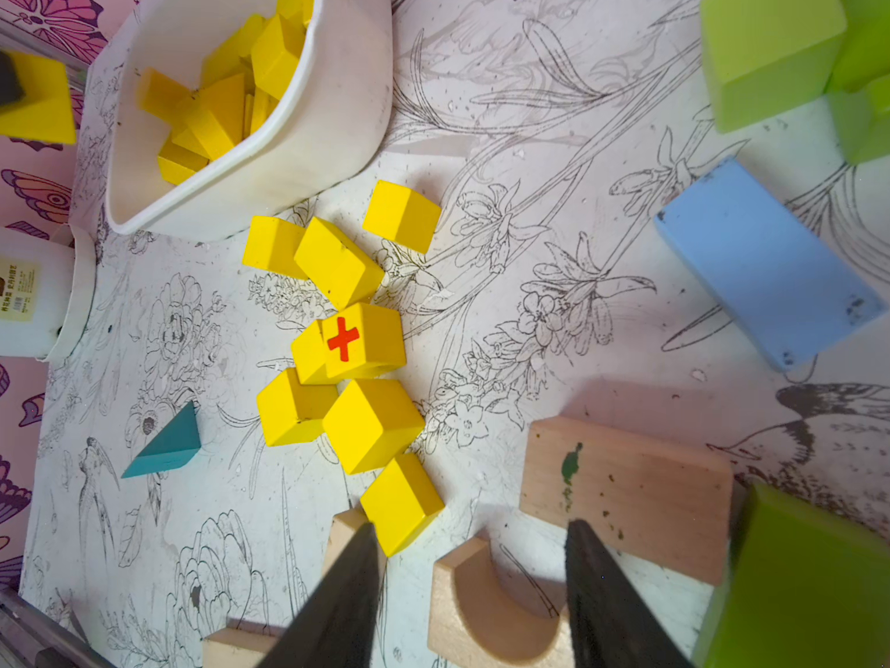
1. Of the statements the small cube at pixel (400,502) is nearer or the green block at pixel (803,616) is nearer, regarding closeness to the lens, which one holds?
the green block is nearer
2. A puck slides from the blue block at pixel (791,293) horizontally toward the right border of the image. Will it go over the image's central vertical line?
no
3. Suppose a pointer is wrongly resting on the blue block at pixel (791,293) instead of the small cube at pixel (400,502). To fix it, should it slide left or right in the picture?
left
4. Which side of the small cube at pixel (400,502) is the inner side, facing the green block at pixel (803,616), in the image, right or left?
right
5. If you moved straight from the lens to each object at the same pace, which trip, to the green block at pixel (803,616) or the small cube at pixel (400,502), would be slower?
the small cube
